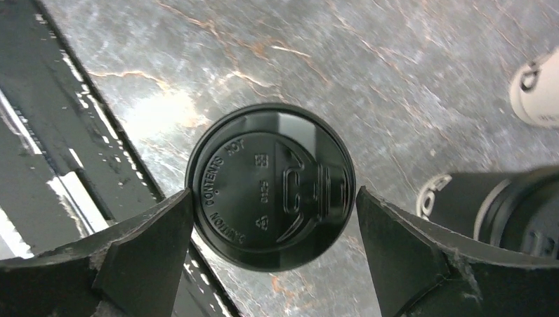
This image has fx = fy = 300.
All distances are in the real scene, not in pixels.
The direct distance between point (463, 152) and point (423, 85) works out to seven centimetres.
The image puts point (140, 112) at a depth of twenty-six centimetres.
From where the picture was taken, point (314, 314) is about twenty-eight centimetres away.
From where the picture was taken, point (423, 85) is about twenty-seven centimetres away.
Going straight from point (387, 14) to point (140, 112) covers twenty-three centimetres.
Comparing point (387, 14) with point (468, 217), the object at greater depth is point (387, 14).
